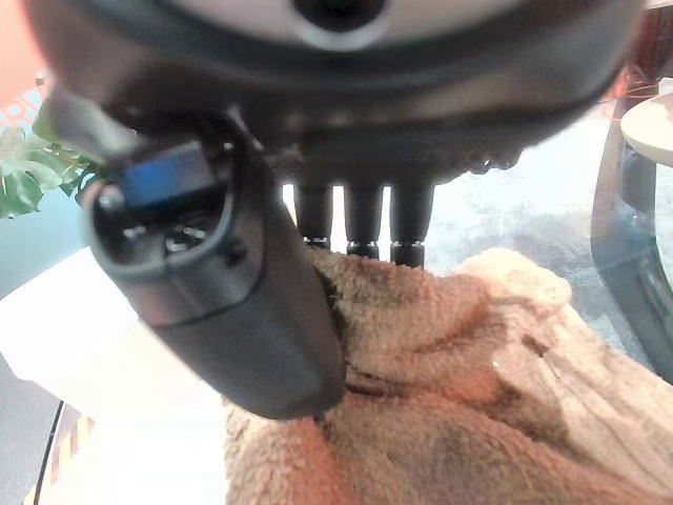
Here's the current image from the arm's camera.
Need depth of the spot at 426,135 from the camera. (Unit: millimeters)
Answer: 64
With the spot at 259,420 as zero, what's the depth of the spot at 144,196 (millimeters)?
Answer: -21
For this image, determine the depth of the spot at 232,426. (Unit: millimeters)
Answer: 91
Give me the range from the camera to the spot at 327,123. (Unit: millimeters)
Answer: 61
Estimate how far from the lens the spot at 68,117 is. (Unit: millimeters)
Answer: 68
